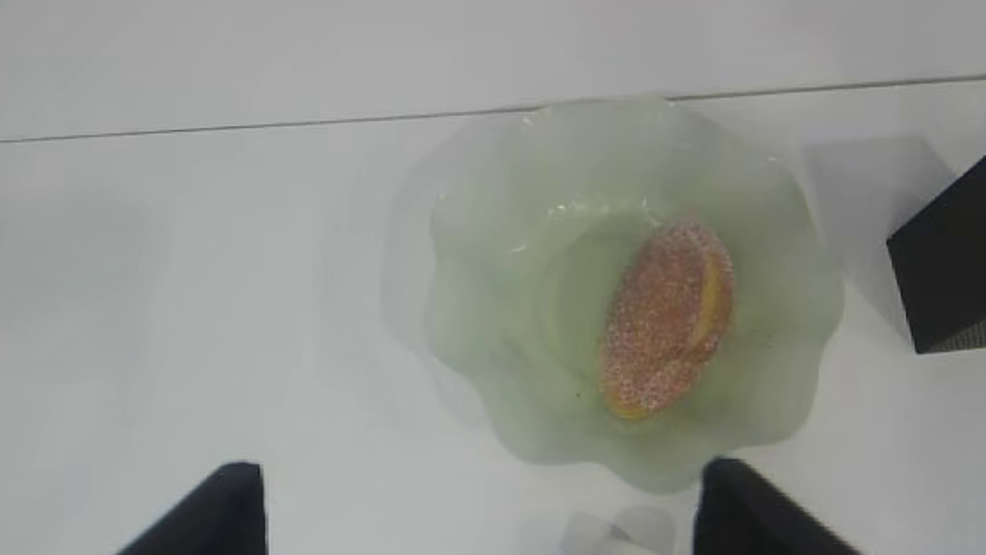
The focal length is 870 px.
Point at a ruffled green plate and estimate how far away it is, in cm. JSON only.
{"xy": [536, 232], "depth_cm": 51.8}
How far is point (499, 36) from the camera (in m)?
0.574
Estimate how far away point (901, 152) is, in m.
0.544
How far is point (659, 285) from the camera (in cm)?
44.8
